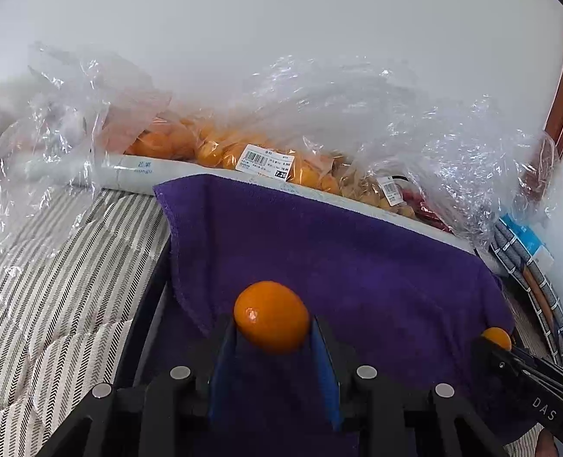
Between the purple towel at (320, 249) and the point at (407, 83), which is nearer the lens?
purple towel at (320, 249)
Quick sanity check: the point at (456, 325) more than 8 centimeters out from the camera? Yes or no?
yes
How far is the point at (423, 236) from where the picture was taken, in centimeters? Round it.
25
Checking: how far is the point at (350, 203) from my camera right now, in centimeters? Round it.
25
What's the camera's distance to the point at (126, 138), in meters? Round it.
0.21
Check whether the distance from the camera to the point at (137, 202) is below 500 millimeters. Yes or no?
yes
